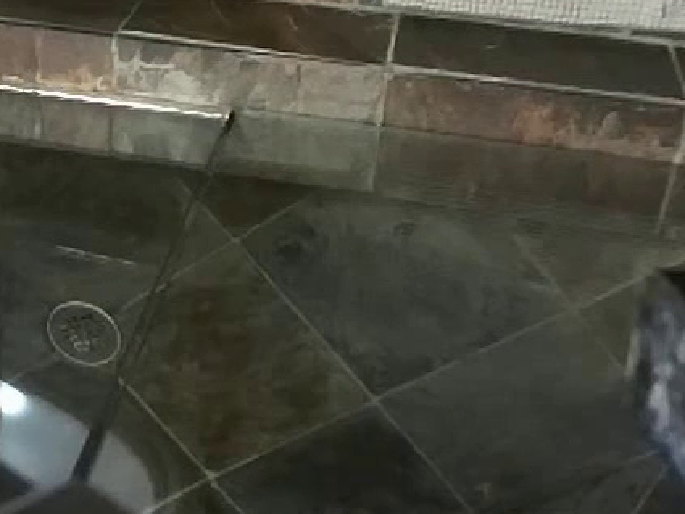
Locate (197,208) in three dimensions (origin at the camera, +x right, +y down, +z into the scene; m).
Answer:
(-0.165, -0.054, 1.344)

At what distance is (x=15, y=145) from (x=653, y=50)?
28.94 inches

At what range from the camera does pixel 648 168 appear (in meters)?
1.33

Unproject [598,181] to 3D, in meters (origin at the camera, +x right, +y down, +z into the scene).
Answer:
(0.267, -0.084, 1.349)

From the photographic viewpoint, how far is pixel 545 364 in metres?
1.20

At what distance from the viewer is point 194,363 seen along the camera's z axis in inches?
45.20

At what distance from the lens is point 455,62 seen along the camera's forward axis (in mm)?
1315

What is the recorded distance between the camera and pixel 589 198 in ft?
4.47

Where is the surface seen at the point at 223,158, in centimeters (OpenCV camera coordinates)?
(-13.7, -11.3, 136.3)

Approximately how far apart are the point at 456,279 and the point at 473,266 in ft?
0.11

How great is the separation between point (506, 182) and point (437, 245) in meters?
0.10

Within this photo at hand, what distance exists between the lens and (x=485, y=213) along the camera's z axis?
4.554 ft

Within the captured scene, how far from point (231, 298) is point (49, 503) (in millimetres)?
1134

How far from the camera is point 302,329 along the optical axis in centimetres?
120.4

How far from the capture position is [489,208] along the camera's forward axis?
1.38 metres

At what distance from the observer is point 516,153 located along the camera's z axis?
133.7 centimetres
